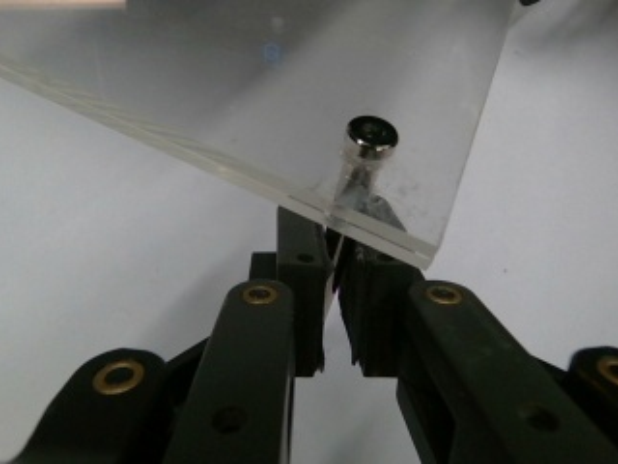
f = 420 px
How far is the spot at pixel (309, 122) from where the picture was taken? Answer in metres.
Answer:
~0.170 metres
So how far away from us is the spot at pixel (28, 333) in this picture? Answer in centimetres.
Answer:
~11.9 centimetres
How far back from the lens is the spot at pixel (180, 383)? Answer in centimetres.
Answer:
~6.5 centimetres
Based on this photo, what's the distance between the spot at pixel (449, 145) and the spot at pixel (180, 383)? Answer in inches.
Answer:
~5.9 inches
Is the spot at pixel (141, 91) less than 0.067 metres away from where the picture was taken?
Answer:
no
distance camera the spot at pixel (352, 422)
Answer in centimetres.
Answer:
~12.1 centimetres
